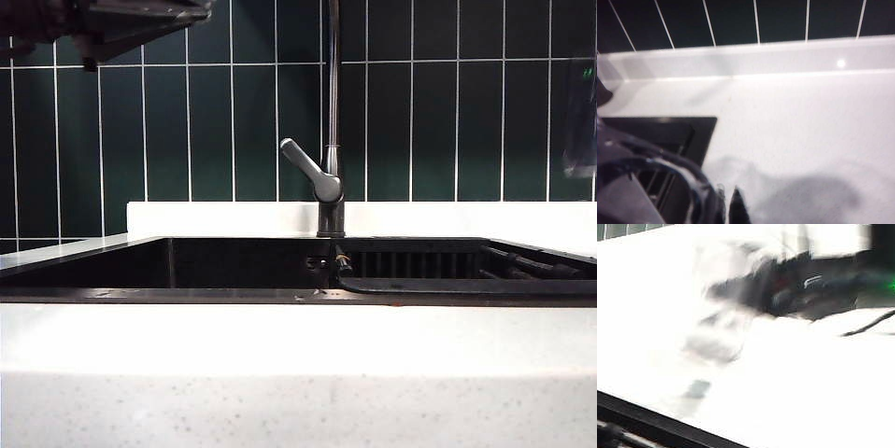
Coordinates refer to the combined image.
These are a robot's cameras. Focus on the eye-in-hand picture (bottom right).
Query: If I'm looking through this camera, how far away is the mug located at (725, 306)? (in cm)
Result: 43.1cm.
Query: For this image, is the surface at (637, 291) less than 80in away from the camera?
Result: Yes.
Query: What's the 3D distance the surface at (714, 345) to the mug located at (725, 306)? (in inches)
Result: 1.6in.
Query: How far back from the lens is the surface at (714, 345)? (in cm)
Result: 44.8cm.
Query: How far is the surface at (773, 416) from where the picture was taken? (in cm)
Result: 55.1cm.
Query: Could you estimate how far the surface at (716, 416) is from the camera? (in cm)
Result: 52.6cm.
